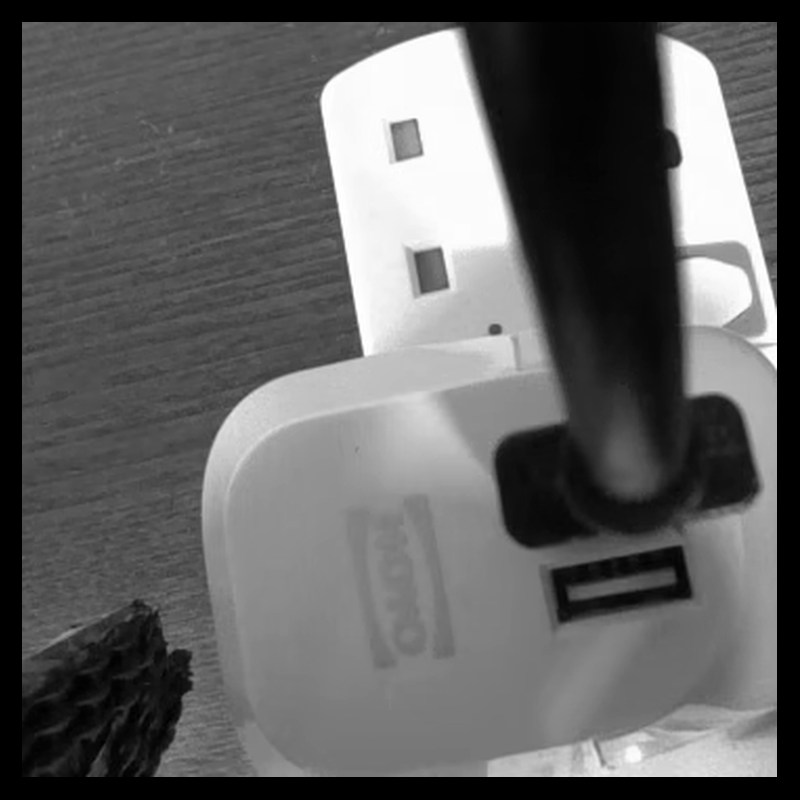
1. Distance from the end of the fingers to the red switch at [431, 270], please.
About 58 mm.
